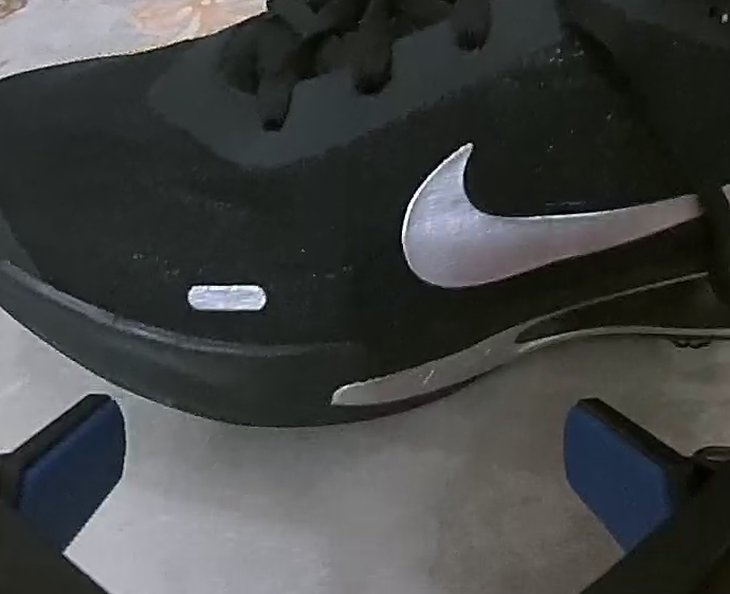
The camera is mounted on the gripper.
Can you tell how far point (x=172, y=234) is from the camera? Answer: About 18 centimeters.
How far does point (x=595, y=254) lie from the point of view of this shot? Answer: About 17 centimeters.
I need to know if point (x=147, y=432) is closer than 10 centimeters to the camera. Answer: No.
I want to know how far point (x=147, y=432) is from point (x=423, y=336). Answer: About 9 centimeters.
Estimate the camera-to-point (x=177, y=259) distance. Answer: About 18 centimeters.
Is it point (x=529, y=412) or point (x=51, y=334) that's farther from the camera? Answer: Point (x=529, y=412).
